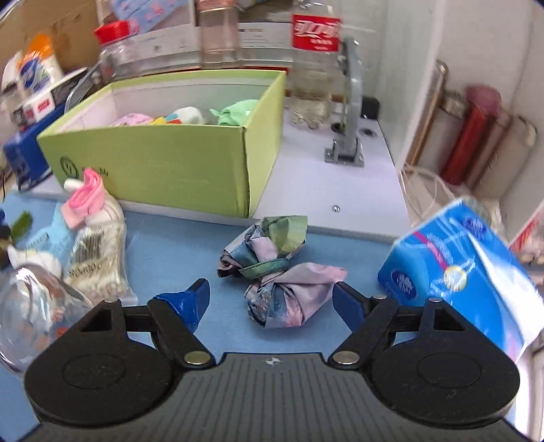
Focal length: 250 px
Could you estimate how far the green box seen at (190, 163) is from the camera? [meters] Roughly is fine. I'd estimate 0.19 m.
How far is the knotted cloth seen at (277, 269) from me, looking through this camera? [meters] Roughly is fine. Maybe 0.16 m.
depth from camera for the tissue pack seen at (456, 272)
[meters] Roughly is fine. Looks like 0.14 m.
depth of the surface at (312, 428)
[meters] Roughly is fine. Its depth is about 0.03 m.
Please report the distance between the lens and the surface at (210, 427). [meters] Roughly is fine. About 0.03 m from the camera.
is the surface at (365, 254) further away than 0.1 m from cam Yes
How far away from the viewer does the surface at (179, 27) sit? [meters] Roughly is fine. Approximately 0.33 m.
